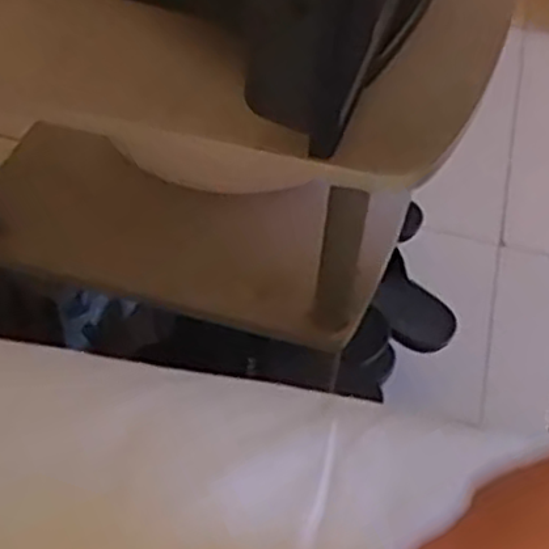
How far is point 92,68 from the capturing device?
0.582 metres

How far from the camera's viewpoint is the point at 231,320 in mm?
748

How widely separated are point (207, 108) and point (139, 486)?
23.5 cm

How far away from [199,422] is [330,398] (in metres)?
0.084

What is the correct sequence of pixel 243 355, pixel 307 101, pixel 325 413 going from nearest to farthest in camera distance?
pixel 307 101, pixel 325 413, pixel 243 355

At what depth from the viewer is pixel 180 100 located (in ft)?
1.807

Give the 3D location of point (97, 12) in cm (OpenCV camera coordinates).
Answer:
(-13.1, -19.4, 61.7)

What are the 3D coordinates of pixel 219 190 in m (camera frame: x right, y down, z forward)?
(-0.053, -0.081, 0.814)

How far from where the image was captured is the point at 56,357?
0.554m

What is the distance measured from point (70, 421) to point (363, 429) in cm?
17.1

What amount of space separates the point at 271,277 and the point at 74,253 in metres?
0.181

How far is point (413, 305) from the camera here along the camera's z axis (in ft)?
3.345

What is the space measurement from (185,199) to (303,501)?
1.376 feet

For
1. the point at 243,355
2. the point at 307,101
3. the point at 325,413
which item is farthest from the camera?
the point at 243,355

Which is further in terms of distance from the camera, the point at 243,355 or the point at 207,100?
the point at 243,355

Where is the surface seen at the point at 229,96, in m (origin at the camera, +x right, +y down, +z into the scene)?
(-0.029, -0.116, 0.546)

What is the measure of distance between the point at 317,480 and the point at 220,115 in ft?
0.754

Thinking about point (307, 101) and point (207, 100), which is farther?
point (207, 100)

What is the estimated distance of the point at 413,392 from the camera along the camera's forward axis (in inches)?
46.25

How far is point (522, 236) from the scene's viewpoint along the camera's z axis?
1.234 meters

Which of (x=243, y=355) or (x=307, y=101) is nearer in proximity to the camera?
(x=307, y=101)

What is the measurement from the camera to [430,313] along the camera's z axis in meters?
1.021

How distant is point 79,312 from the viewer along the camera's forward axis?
2.911 ft
